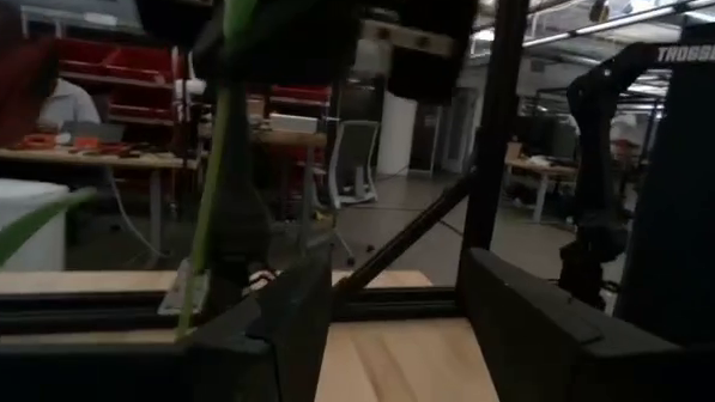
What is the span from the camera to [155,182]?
2.574 metres

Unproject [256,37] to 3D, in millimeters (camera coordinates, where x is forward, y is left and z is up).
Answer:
(153, 40, 65)

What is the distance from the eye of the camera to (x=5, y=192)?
6.020 feet

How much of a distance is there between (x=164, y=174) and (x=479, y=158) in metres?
2.574

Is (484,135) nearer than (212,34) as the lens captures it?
No

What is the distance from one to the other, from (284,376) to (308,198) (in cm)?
296.6

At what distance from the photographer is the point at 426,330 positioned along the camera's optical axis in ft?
1.803

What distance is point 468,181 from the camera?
21.74 inches

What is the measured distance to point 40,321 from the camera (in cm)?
46.1

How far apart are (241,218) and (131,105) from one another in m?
3.295

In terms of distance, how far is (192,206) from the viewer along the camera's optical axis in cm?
334.9

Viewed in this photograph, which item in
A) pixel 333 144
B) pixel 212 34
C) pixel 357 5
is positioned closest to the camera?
pixel 212 34

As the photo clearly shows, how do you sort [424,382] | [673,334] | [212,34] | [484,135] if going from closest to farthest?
[212,34] < [424,382] < [484,135] < [673,334]

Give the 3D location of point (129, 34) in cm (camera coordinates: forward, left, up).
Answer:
(324.5, 189.1, 139.1)

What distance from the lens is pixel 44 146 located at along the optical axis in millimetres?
2200

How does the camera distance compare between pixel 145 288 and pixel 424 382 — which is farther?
pixel 145 288

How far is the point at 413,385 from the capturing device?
432 mm

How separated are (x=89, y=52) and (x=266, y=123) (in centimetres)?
174.3

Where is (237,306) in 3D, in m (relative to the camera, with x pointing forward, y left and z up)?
(0.071, 0.022, -0.019)

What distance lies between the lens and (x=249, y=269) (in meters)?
0.522

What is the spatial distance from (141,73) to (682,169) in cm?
369.7

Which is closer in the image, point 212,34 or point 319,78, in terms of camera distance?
point 212,34

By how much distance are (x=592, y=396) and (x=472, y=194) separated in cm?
52.1
